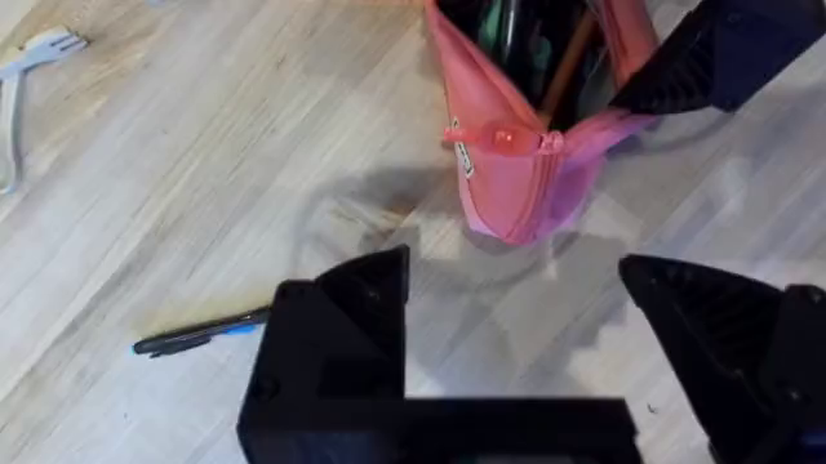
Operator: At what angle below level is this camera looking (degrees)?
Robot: 87
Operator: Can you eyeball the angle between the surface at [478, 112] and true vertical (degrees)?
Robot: 47
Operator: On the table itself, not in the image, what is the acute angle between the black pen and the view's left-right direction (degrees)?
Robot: 15
